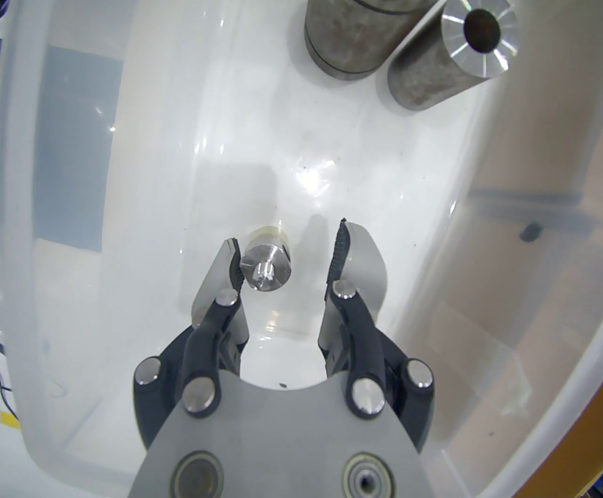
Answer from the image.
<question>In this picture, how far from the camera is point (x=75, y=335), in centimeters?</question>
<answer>17 centimeters</answer>
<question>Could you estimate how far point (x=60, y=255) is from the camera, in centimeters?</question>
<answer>15 centimeters</answer>
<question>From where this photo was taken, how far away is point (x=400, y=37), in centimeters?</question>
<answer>9 centimeters</answer>
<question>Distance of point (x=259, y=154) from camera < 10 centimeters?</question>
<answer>No</answer>
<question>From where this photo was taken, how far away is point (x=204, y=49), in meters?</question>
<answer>0.12 meters</answer>
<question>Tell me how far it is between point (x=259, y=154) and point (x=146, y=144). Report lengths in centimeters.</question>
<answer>7 centimeters</answer>
